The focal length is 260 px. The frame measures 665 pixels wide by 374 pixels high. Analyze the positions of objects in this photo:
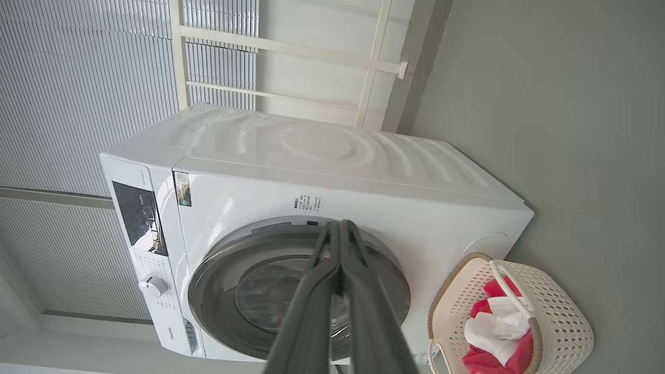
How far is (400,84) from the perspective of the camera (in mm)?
1310

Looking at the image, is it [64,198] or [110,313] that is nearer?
[64,198]

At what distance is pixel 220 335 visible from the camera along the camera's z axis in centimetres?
62.4

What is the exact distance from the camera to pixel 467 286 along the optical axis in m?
0.605

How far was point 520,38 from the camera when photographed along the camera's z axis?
65.0 cm

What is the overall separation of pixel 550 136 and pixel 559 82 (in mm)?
118

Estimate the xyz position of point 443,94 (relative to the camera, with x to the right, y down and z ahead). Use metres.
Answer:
(0.464, -0.470, 1.035)

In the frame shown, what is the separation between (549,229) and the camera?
1.729ft

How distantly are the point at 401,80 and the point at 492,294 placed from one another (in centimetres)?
112.2

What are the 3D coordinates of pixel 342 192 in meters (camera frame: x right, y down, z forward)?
(0.021, -0.029, 0.484)

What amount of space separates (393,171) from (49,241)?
2352mm

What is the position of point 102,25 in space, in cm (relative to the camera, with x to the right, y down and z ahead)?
(-109.3, -88.0, 115.3)

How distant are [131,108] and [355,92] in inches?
47.97

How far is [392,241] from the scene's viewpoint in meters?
0.548

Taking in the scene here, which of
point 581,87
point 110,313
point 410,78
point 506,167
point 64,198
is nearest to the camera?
point 581,87

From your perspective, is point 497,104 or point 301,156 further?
point 497,104

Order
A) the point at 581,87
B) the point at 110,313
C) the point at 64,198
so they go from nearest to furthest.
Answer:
the point at 581,87
the point at 64,198
the point at 110,313

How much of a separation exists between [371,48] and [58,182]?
199.2 cm

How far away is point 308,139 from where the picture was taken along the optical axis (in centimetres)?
70.1

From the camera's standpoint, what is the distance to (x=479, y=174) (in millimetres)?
661

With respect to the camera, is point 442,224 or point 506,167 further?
point 506,167

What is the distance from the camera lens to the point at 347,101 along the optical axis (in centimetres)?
139.1

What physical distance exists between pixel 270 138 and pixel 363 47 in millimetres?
932
